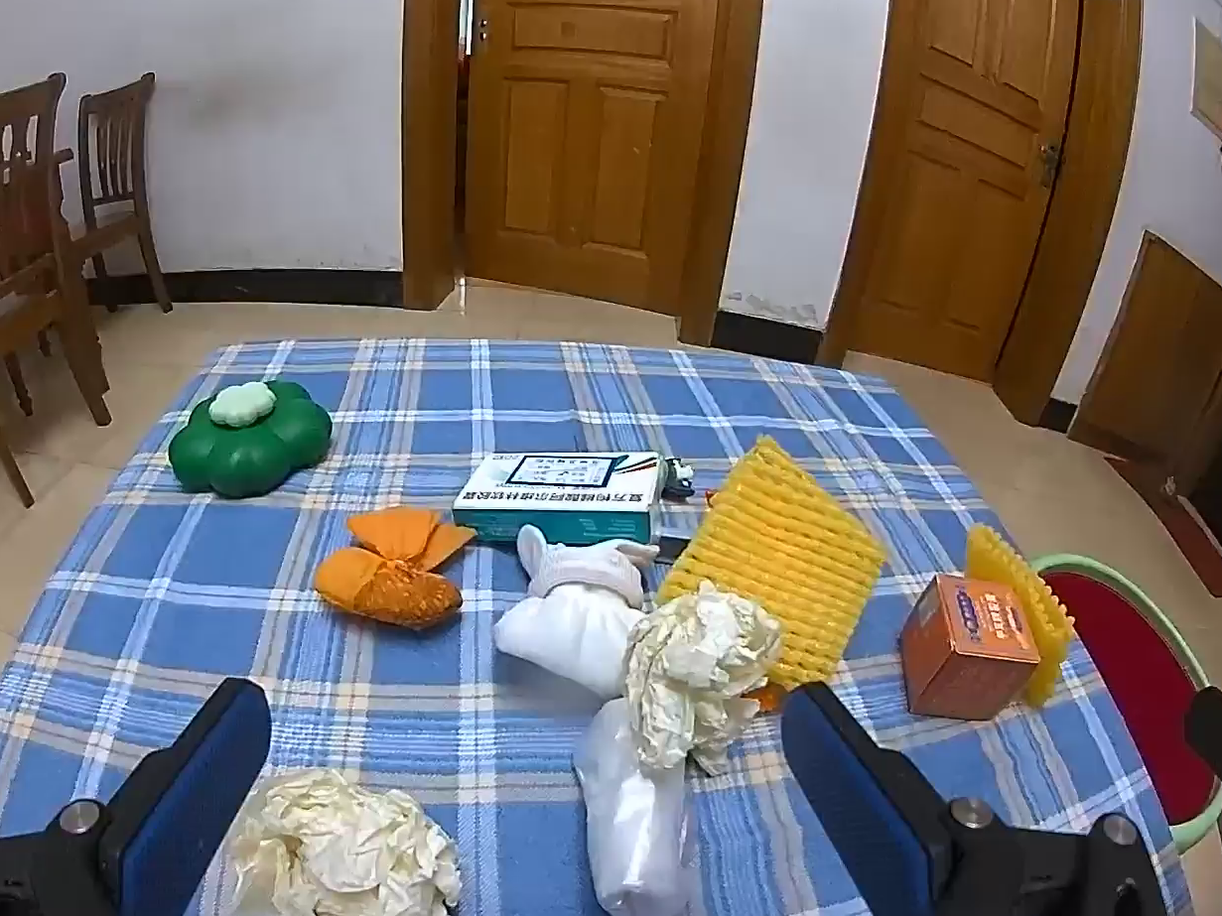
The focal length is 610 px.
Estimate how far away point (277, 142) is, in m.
1.57
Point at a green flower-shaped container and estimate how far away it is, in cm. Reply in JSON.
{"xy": [253, 458], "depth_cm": 29.3}
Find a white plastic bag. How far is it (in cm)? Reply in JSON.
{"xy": [639, 813], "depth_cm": 15.6}
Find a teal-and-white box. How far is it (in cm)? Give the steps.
Location: (579, 499)
Endpoints: (456, 499), (656, 499)
Size in the image = 656 - 456 = 200 px
Physical size ~ 9.0 cm
Depth = focal length * physical size / size in the image = 610 * 9.0 / 200 = 27.4 cm
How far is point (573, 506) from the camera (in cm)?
25.7
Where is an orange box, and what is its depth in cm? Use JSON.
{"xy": [971, 656], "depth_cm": 18.7}
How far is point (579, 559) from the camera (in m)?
0.22
